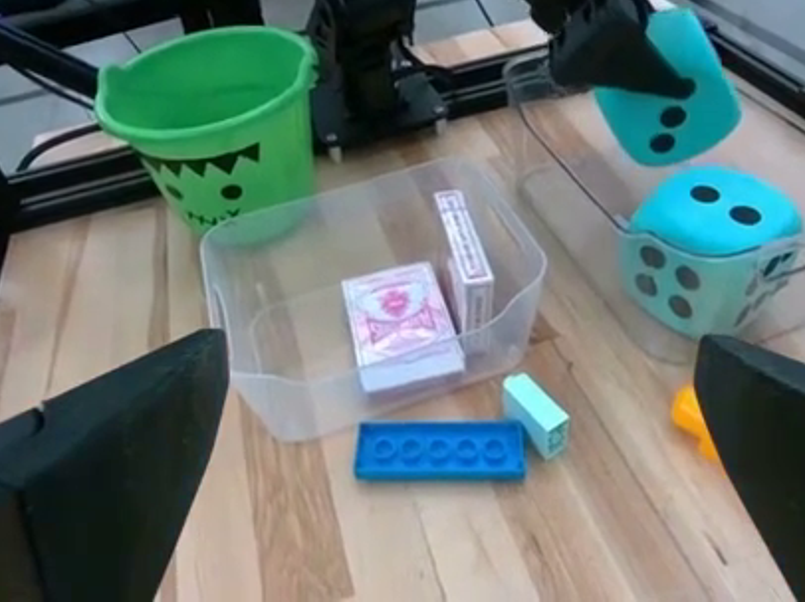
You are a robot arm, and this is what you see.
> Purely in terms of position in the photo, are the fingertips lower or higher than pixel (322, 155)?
The fingertips are lower in the photo.
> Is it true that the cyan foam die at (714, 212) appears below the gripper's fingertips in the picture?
No.
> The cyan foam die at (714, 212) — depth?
The cyan foam die at (714, 212) sits about 15.3 inches away.
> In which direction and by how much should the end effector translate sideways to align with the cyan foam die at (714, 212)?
Something like 7.0 inches to the right.
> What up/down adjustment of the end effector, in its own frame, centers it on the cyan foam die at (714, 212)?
The up/down move of the end effector in its own frame that lines it up with the cyan foam die at (714, 212) is 2.4 inches down.
